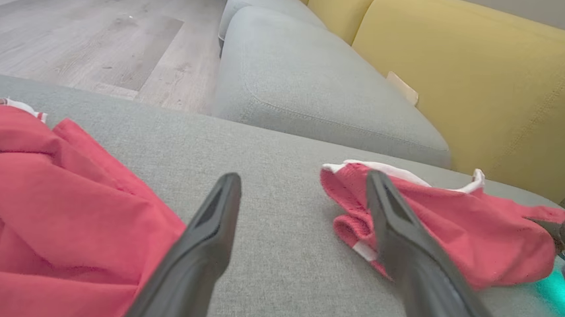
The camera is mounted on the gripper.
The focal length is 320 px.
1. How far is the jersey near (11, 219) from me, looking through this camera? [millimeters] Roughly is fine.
approximately 164 mm
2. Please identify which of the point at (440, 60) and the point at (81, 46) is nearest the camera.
the point at (440, 60)
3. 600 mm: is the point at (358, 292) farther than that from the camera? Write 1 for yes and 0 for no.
0
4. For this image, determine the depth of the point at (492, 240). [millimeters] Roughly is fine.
approximately 301 mm
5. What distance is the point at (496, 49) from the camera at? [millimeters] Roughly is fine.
approximately 769 mm
